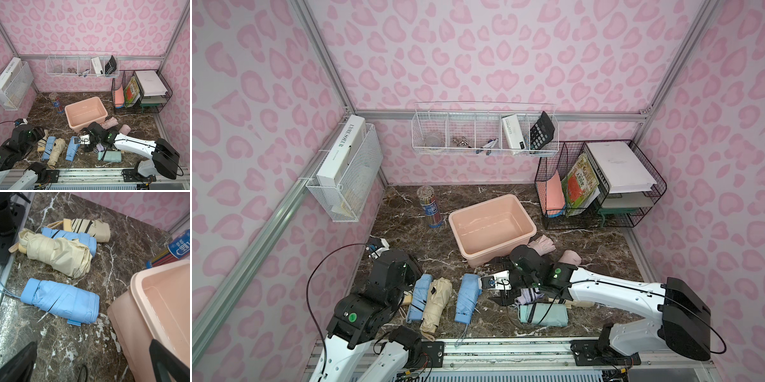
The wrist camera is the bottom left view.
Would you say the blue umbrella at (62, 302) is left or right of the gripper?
Left.
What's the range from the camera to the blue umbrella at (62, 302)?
22.2 centimetres.
